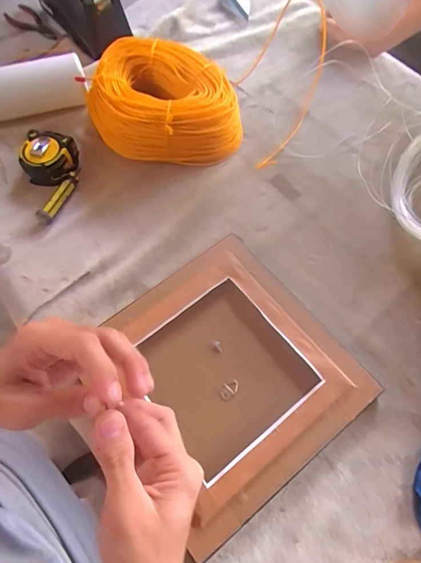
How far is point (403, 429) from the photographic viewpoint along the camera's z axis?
394 mm

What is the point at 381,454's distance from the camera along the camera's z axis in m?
0.386

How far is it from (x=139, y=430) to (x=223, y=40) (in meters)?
0.653

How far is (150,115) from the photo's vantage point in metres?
0.477

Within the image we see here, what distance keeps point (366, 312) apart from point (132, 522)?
1.143ft

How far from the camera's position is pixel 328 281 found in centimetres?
47.1

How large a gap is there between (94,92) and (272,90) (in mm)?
272

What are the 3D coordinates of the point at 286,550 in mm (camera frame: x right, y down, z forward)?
(72, 254, 351)

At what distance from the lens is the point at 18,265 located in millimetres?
480

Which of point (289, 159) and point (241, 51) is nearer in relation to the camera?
point (289, 159)

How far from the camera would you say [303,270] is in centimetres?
47.5

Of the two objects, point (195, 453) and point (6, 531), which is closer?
point (6, 531)

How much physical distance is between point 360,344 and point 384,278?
0.095 meters

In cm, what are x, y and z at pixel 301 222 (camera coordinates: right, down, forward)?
(12.3, -7.9, 50.2)

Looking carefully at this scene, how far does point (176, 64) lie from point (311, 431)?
0.496 meters

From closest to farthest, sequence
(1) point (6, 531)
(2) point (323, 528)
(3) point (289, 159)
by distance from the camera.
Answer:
(1) point (6, 531)
(2) point (323, 528)
(3) point (289, 159)

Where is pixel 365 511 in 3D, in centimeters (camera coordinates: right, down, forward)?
(15.2, 22.4, 36.3)

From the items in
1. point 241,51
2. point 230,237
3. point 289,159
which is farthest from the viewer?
point 241,51

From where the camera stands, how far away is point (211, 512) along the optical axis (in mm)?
345

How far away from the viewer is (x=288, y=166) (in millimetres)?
536

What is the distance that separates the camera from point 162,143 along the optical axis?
504 millimetres

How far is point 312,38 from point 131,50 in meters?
0.332
